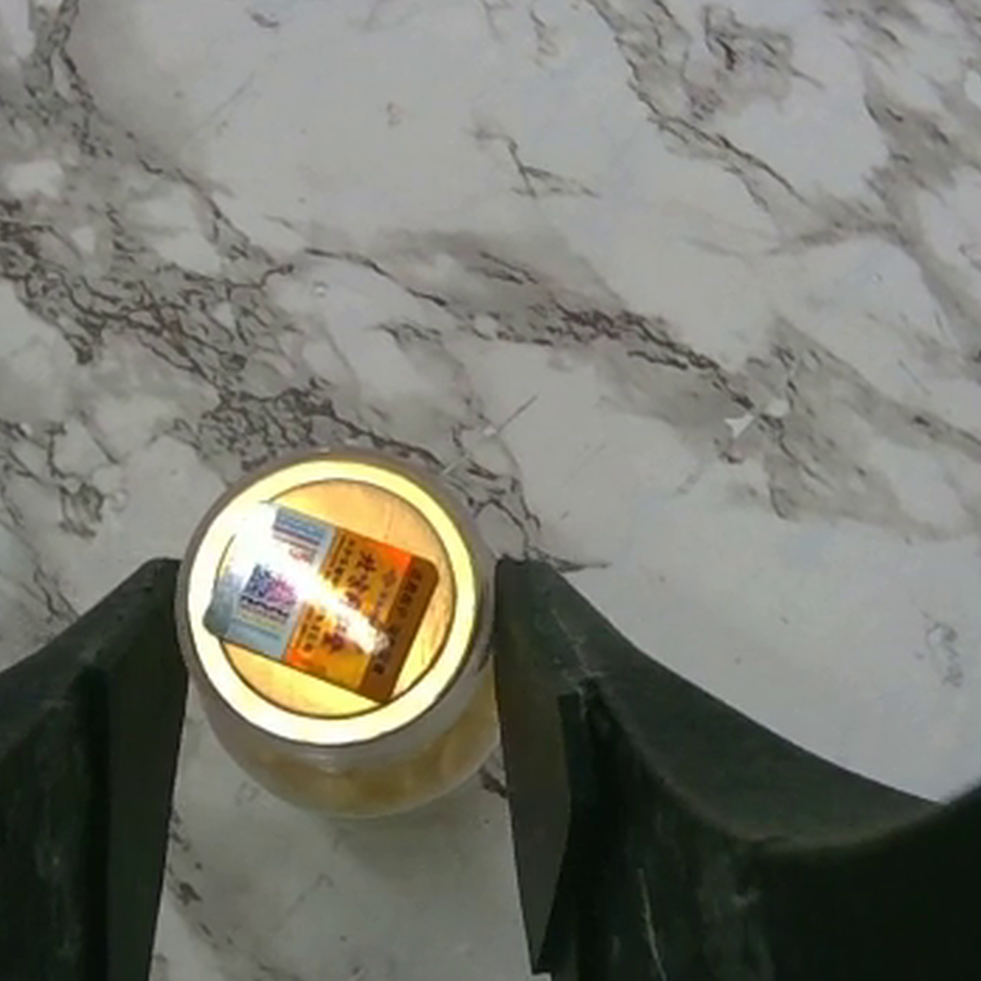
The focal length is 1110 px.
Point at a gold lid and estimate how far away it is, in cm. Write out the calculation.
Position in the image: (372, 498)
Opposite edges: (333, 453), (333, 746)
Size in pixels = 746 - 453 = 293 px
True size ≈ 3.7 cm
Depth = focal length · true size / size in pixels = 1110 · 3.7 / 293 = 14.0 cm
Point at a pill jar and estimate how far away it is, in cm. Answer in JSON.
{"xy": [335, 594], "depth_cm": 13.5}
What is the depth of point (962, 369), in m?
0.24
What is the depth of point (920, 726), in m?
0.22
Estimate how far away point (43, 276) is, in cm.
26.4
